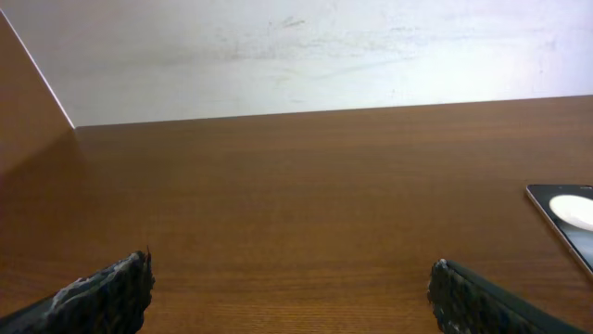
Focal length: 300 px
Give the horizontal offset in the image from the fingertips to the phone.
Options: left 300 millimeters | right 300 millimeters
right 300 millimeters
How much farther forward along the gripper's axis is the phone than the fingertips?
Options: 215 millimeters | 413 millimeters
215 millimeters
